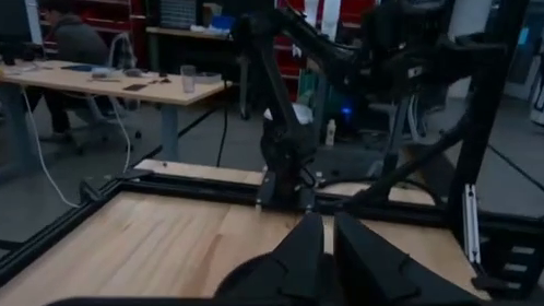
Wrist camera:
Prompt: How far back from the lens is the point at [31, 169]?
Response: about 318.0 centimeters

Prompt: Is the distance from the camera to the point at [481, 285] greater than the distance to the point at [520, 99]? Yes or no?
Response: no

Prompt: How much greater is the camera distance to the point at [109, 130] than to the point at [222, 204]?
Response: about 303.3 centimeters

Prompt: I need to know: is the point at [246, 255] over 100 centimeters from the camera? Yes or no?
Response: no

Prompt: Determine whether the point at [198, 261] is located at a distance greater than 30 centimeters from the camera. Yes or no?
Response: yes

